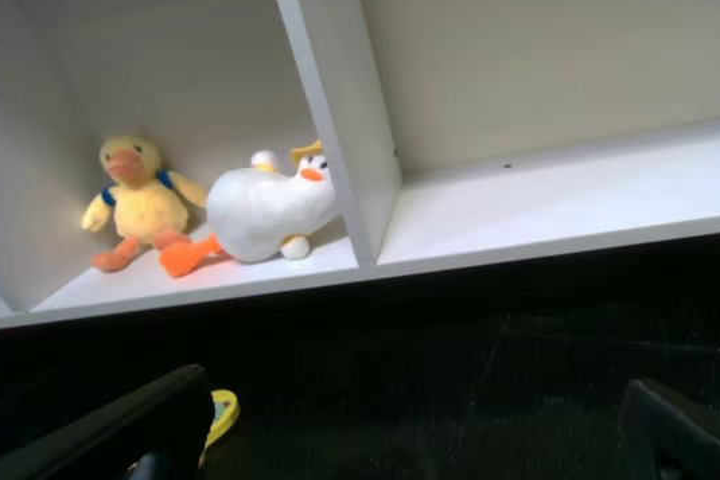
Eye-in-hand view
Q1. To close the gap between the yellow duck plush at (141, 202) and the white duck plush at (269, 209) by moving only the white duck plush at (269, 209), which way should the arm slide it in the image, right or left?
A1. left

Q2. If this photo were rotated 90 degrees clockwise, would the yellow duck plush at (141, 202) end up nearer the top or bottom?
A2. top

